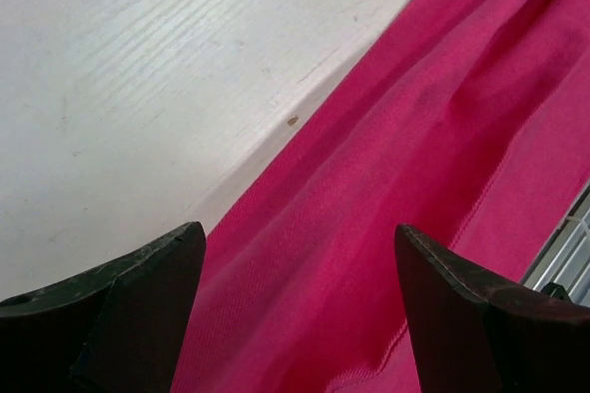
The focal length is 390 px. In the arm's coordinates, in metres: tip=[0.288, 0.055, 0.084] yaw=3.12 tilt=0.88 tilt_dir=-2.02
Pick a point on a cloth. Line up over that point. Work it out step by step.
Cloth: at (399, 195)
Going straight down, the gripper lands at: (249, 210)
Error right in the image ≈ 0.092 m
Error up in the image ≈ 0.004 m
Image right, in the arm's axes = (cos(yaw), sin(yaw)) = (cos(3.12), sin(3.12)) = (-1.000, 0.022)
Image up, in the arm's axes = (-sin(yaw), cos(yaw)) = (-0.022, -1.000)
Move = error right × image right + error up × image up = 0.092 × (-1.000, 0.022) + 0.004 × (-0.022, -1.000) = (-0.092, -0.002) m
Target = tip + move = (0.288, 0.055) + (-0.092, -0.002) = (0.196, 0.053) m
Distance to move = √((-0.092)² + (-0.002)²) = 0.092 m
Already lined up (within 0.02 m)? 0.092 ≥ 0.02, so no
